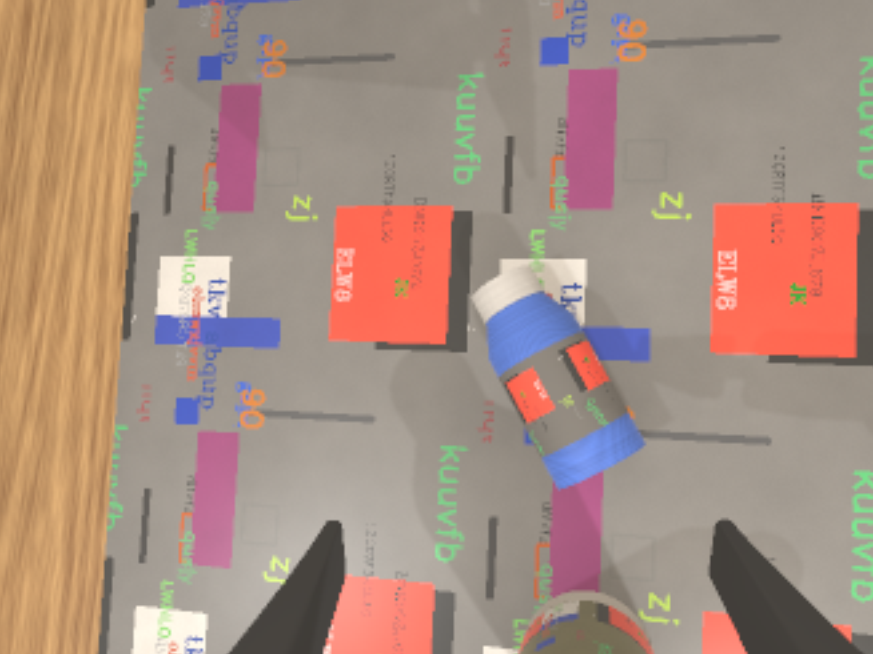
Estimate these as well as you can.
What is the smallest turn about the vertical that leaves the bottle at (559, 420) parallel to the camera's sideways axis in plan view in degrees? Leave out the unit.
62
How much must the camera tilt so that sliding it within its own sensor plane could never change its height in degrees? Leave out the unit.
15
